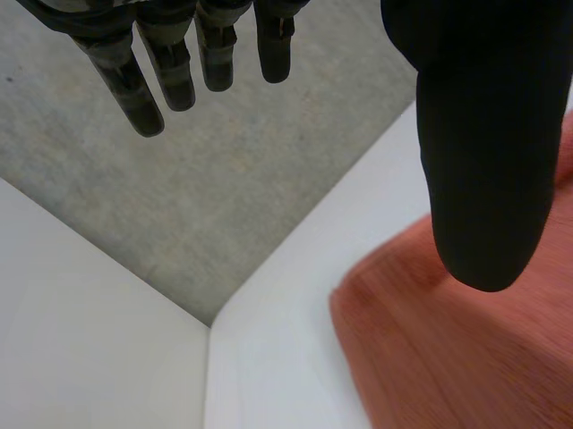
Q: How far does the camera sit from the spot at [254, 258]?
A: 0.626 metres
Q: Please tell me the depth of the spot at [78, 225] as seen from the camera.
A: 0.561 metres
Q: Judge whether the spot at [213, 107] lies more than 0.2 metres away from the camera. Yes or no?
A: yes
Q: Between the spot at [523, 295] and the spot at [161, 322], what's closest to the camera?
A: the spot at [523, 295]
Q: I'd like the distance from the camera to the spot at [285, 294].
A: 0.471 metres
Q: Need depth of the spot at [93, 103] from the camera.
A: 0.526 metres
